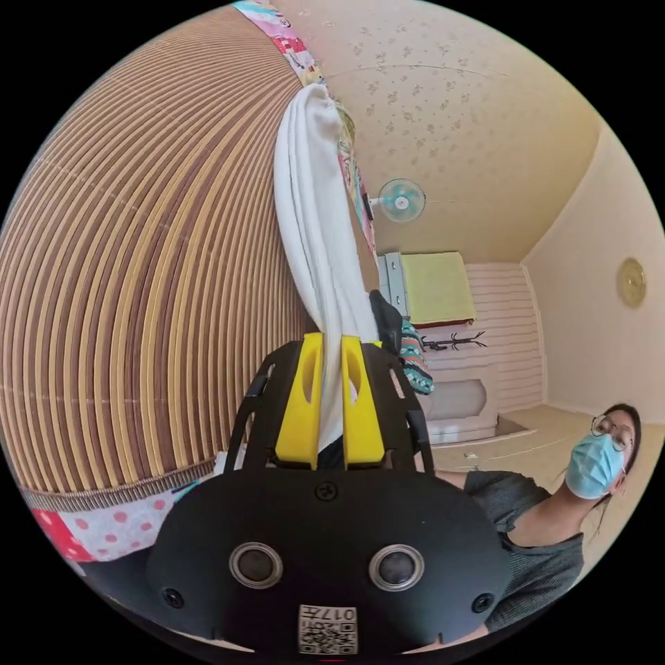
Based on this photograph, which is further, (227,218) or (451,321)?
(451,321)

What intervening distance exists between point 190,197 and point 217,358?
0.421ft

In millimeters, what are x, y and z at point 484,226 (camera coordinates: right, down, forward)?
(1690, -1272, 1611)

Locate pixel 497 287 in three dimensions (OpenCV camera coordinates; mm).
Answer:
(2383, -766, 2241)

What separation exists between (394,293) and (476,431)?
7.089 ft

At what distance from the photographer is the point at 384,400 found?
8.0 centimetres

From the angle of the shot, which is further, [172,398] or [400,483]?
[172,398]

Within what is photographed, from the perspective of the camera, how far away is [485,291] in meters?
2.29

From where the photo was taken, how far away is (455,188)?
1.22 meters

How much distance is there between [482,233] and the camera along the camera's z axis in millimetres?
1731

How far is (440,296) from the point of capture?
210.9 centimetres

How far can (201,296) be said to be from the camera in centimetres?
11.8

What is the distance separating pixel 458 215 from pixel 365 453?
7.653 ft

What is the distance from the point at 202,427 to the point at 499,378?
3.10 meters

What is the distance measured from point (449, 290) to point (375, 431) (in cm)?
250.7

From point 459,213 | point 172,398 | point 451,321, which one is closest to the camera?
point 172,398

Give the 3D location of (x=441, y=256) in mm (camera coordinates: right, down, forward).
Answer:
(1348, -1048, 2149)

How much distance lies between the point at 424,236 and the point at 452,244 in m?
0.45

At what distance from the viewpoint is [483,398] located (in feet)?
6.91

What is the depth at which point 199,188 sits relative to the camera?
0.347 feet

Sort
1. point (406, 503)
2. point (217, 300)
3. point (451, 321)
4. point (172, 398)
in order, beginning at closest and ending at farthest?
point (406, 503)
point (172, 398)
point (217, 300)
point (451, 321)

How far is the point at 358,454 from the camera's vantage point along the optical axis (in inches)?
2.42

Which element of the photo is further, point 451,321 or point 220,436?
point 451,321
